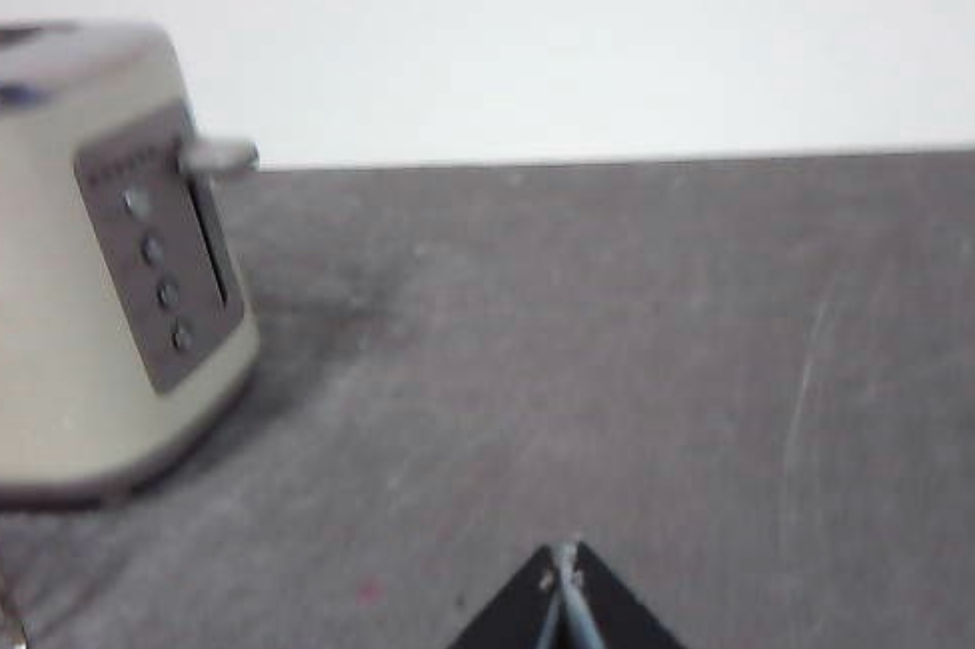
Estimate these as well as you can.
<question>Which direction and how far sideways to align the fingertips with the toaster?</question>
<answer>Approximately 18.7 cm to the left.</answer>
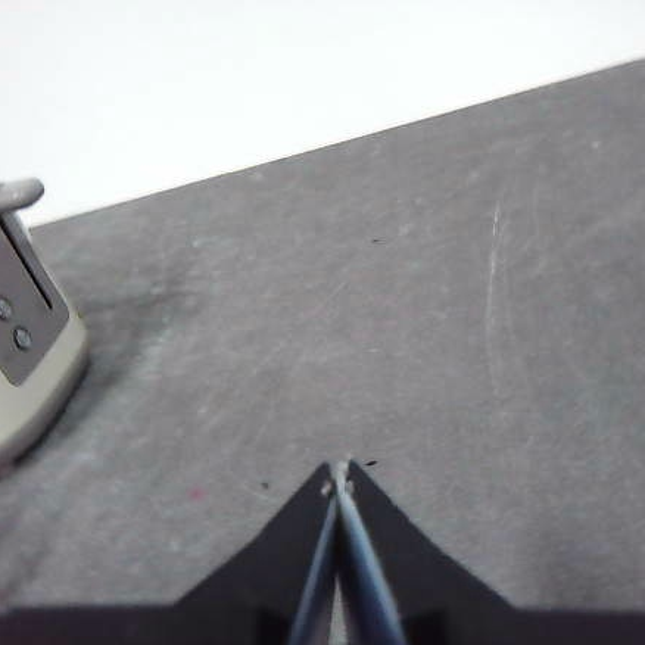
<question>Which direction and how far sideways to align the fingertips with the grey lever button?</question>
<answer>Approximately 18.0 cm to the left.</answer>
